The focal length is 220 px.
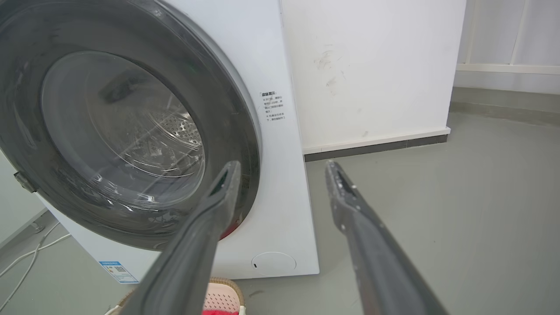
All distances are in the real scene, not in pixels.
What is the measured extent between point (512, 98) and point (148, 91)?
5.155 feet

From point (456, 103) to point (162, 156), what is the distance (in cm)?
148.9

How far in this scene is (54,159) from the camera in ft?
1.298

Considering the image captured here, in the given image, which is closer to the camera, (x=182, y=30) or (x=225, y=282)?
(x=182, y=30)

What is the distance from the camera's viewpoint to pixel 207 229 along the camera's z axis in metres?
0.076

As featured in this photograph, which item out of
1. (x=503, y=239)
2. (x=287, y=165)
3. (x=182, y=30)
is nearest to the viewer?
(x=182, y=30)

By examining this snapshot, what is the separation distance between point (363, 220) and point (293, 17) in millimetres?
867

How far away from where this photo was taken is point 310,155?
3.507ft

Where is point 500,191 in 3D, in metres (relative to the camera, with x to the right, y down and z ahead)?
(0.760, 0.124, 0.702)

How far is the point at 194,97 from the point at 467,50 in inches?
54.61

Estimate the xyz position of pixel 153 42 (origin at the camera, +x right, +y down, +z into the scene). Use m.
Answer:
(-0.153, -0.138, 0.259)

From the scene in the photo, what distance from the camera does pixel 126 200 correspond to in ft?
1.496

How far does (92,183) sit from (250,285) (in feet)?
1.548

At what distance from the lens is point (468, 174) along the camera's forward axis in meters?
0.797

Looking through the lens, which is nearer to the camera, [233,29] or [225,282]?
[233,29]

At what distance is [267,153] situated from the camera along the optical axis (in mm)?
378

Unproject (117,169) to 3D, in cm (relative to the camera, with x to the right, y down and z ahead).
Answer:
(-35.1, 3.0, 46.3)

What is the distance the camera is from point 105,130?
0.431 metres

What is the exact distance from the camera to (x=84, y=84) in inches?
14.00

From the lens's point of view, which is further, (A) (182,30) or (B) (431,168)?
(B) (431,168)

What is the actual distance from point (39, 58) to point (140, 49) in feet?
0.566

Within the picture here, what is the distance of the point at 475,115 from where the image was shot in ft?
3.716

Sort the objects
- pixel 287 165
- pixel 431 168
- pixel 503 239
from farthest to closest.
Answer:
pixel 431 168
pixel 503 239
pixel 287 165
